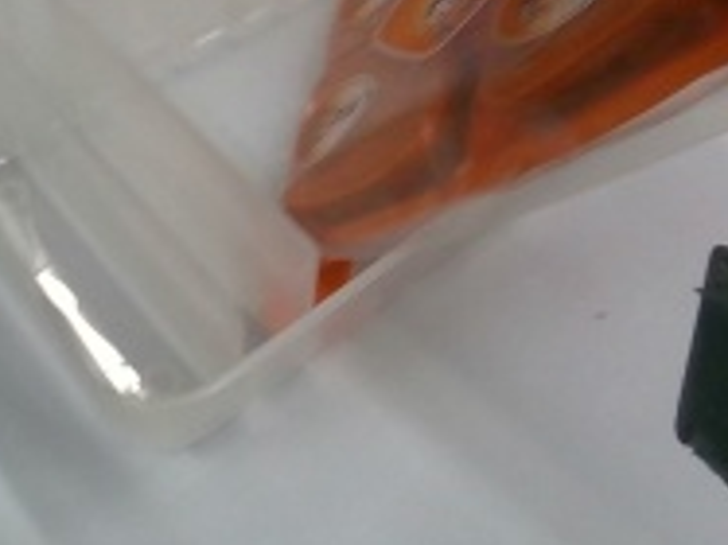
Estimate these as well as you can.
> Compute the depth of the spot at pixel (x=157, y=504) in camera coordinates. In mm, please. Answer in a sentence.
Measured from the camera, the spot at pixel (x=157, y=504) is 230mm away.
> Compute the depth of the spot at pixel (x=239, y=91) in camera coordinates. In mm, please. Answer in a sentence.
Measured from the camera, the spot at pixel (x=239, y=91) is 319mm away.
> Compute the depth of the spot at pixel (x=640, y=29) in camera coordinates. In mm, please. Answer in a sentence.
Measured from the camera, the spot at pixel (x=640, y=29) is 187mm away.
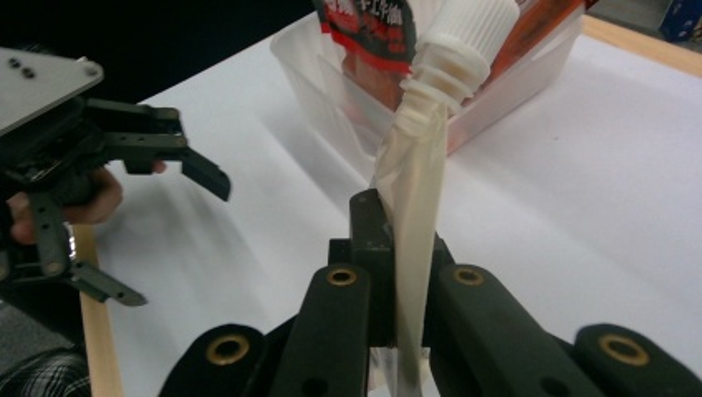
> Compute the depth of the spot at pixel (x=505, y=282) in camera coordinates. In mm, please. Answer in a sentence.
Measured from the camera, the spot at pixel (x=505, y=282) is 234mm away.
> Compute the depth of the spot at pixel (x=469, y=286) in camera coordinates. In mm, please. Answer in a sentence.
Measured from the camera, the spot at pixel (x=469, y=286) is 68mm away.
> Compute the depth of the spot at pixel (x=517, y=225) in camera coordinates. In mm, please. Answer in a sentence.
Measured from the camera, the spot at pixel (x=517, y=225) is 255mm away.
